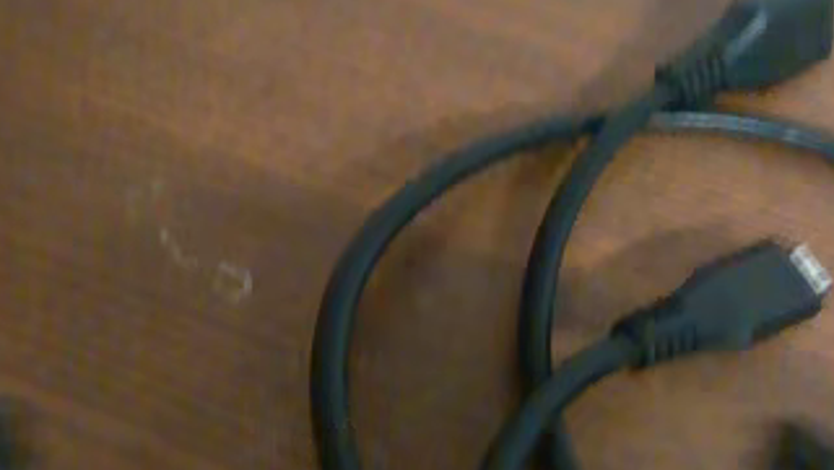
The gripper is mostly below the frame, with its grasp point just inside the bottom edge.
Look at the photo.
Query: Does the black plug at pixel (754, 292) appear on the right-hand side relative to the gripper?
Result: Yep
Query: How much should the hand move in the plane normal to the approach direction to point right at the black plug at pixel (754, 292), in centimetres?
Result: Go 6.7 centimeters right and 2.3 centimeters down.
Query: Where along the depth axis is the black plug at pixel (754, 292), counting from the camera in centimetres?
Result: That's 16.2 centimeters.
